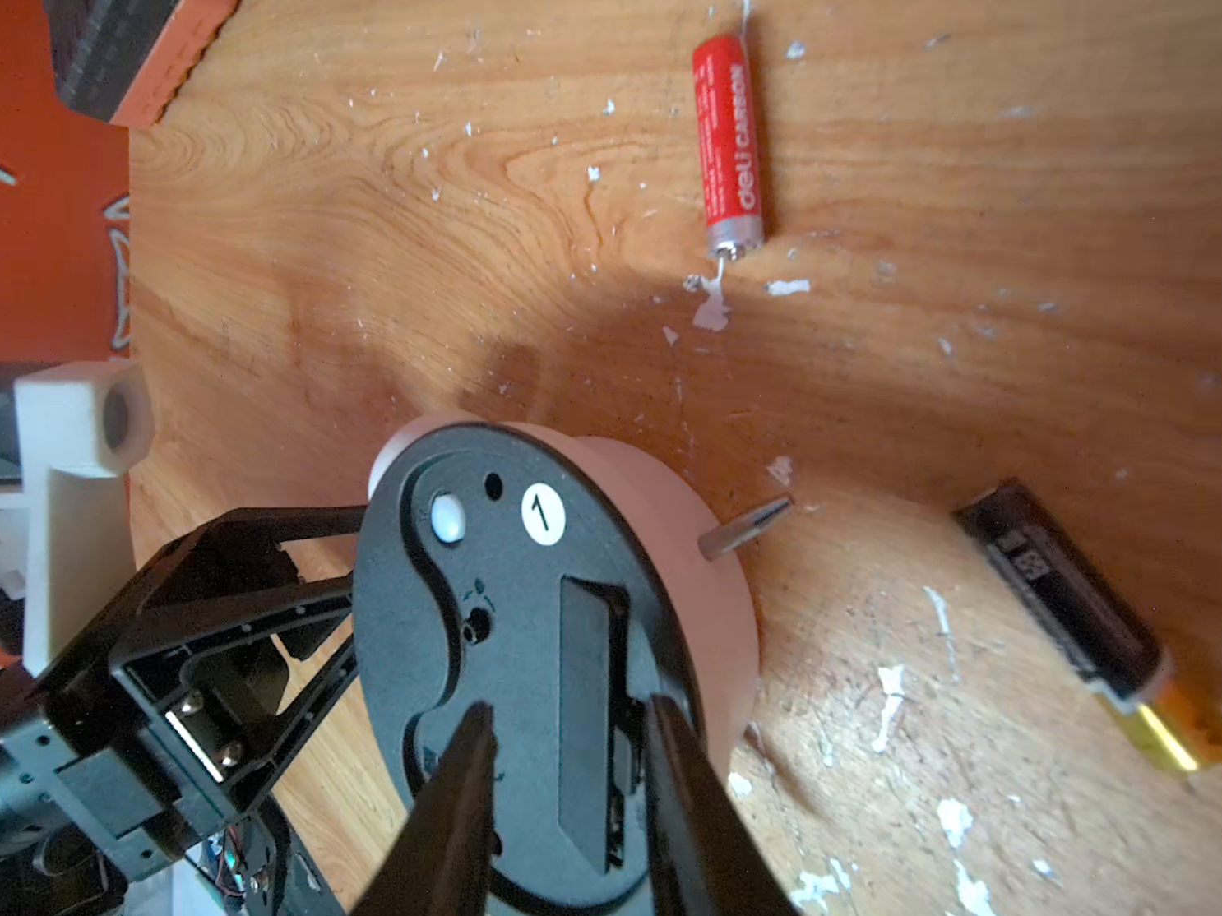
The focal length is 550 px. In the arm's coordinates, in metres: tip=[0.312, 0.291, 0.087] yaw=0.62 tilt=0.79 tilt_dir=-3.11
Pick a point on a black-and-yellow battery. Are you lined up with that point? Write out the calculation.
Black-and-yellow battery: at (1108, 641)
Going straight down, the gripper lands at: (644, 679)
Error right in the picture ≈ 0.069 m
Error up in the picture ≈ 0.014 m
Picture right, in the arm's axes = (cos(yaw), sin(yaw)) = (cos(0.62), sin(0.62)) = (0.814, 0.581)
Picture up, in the arm's axes = (-sin(yaw), cos(yaw)) = (-0.581, 0.814)
Move = error right × picture right + error up × picture up = 0.069 × (0.814, 0.581) + 0.014 × (-0.581, 0.814) = (0.048, 0.051) m
New position = tip + move = (0.312, 0.291) + (0.048, 0.051) = (0.360, 0.342) m
Length of the move = √(0.048² + 0.051²) = 0.070 m
Lined up (within 0.02 m)? 0.070 ≥ 0.02, so no
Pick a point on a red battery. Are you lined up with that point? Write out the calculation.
Red battery: at (724, 90)
Going straight down, the gripper lands at: (644, 679)
Error right in the picture ≈ -0.002 m
Error up in the picture ≈ 0.122 m
Picture right, in the arm's axes = (cos(yaw), sin(yaw)) = (cos(0.62), sin(0.62)) = (0.814, 0.581)
Picture up, in the arm's axes = (-sin(yaw), cos(yaw)) = (-0.581, 0.814)
Move = error right × picture right + error up × picture up = -0.002 × (0.814, 0.581) + 0.122 × (-0.581, 0.814) = (-0.073, 0.098) m
New position = tip + move = (0.312, 0.291) + (-0.073, 0.098) = (0.239, 0.389) m
Length of the move = √((-0.073)² + 0.098²) = 0.122 m
Lined up (within 0.02 m)? 0.122 ≥ 0.02, so no
